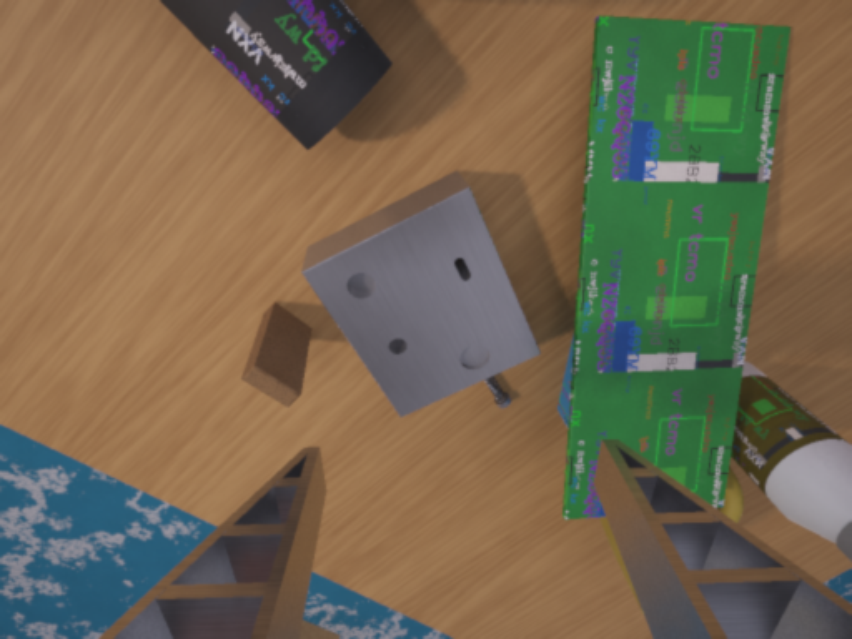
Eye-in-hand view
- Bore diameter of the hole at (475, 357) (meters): 0.014 m
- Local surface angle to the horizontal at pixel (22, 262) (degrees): 0°
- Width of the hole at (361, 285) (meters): 0.012 m
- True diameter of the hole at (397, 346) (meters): 0.009 m
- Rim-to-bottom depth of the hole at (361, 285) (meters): 0.008 m
